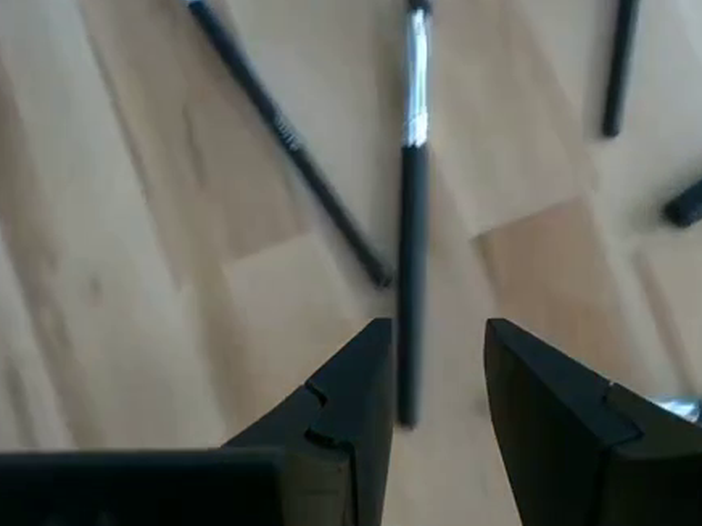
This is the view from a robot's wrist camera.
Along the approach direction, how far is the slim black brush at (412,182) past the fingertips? 5.6 cm.
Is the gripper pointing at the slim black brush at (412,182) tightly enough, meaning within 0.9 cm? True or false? False.
